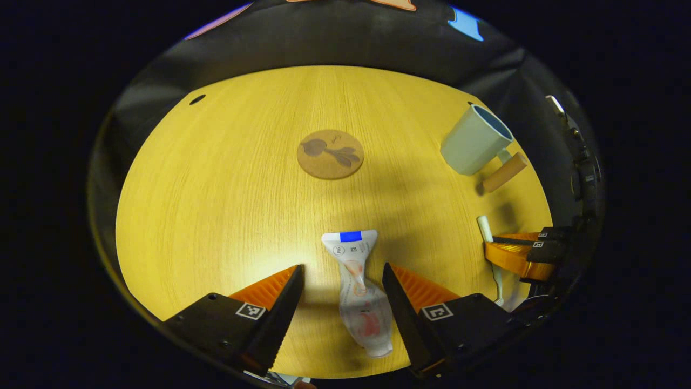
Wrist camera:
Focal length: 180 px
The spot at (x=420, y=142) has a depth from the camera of 244 millimeters.
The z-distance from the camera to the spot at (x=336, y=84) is 303 millimeters.
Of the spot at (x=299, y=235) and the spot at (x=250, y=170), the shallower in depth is the spot at (x=299, y=235).
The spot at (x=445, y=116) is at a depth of 297 millimeters.
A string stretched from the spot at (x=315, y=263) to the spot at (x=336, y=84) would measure 381 millimeters.
